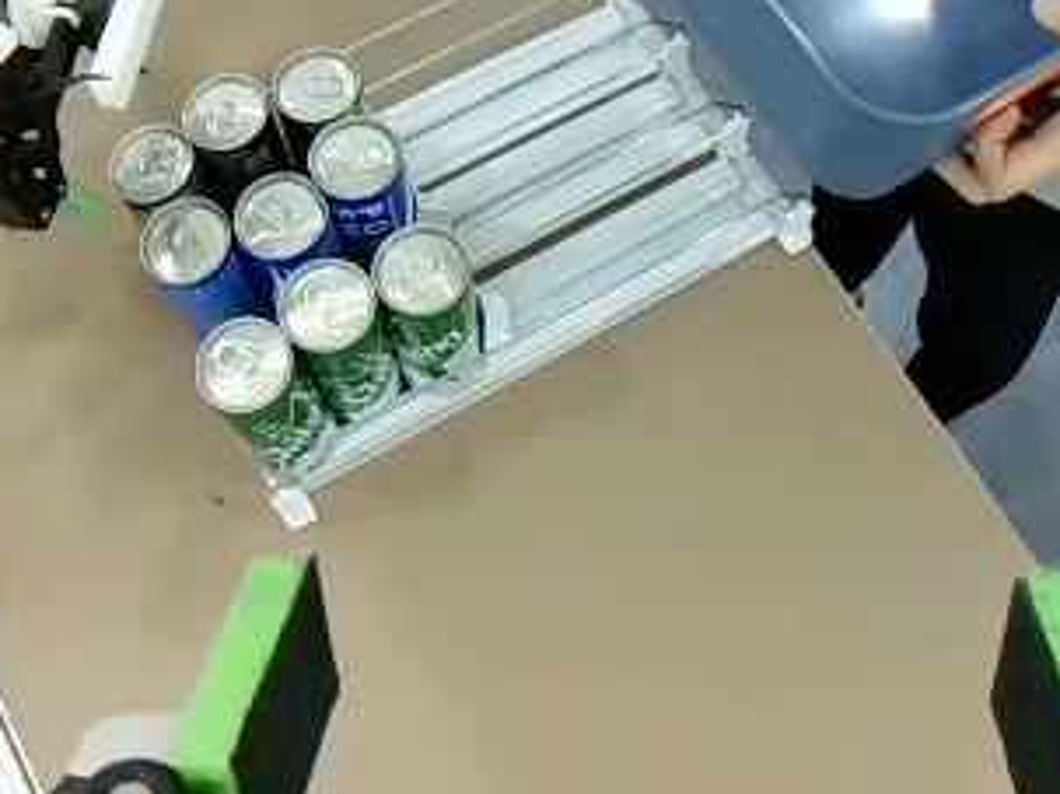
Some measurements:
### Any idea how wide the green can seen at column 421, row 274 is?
The green can seen at column 421, row 274 has a width of 1.9 inches.

